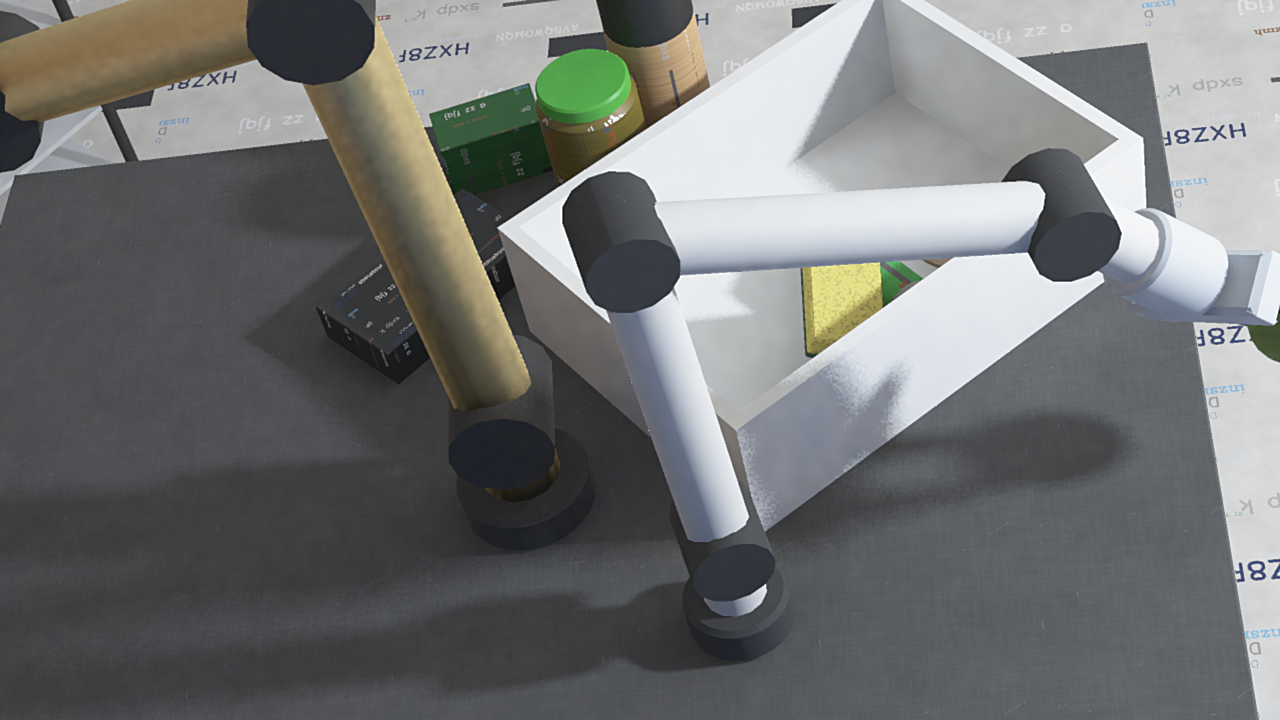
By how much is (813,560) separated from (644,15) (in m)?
0.47

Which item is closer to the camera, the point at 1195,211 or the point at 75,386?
the point at 75,386

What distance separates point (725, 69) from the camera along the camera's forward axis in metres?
3.47

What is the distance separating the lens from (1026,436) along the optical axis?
1.85m

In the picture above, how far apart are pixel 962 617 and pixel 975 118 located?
48.0 cm

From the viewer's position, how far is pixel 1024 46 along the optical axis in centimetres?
338.7

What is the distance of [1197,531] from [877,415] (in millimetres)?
249

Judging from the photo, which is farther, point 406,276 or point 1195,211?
point 1195,211

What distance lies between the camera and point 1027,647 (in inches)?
67.91

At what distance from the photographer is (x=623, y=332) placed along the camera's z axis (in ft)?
5.02

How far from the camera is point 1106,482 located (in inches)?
71.23

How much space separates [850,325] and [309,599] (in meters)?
0.46

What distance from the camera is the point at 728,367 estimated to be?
6.396 ft

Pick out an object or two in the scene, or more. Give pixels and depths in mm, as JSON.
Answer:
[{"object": "box", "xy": [491, 140], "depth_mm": 2105}]

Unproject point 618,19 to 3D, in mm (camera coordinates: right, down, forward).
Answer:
(-17, -273, 1986)

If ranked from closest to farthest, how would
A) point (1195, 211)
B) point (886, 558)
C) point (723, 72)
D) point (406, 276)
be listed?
point (406, 276) → point (886, 558) → point (1195, 211) → point (723, 72)

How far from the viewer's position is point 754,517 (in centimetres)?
170.5

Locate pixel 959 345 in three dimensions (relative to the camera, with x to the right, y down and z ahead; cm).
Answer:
(24.1, -1.1, 186.5)
